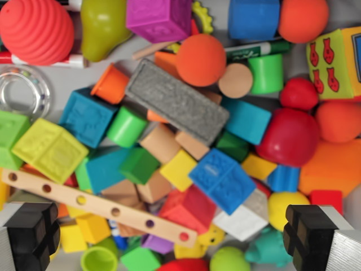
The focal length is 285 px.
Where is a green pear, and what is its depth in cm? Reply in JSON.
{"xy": [101, 25], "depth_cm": 32.8}
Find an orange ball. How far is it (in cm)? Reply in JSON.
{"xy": [200, 59], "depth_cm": 32.0}
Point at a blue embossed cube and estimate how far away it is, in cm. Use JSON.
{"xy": [222, 179], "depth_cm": 34.3}
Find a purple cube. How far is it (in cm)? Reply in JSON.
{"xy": [161, 16], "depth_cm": 30.3}
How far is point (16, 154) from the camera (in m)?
0.349
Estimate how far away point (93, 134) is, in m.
0.363
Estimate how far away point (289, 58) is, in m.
0.388
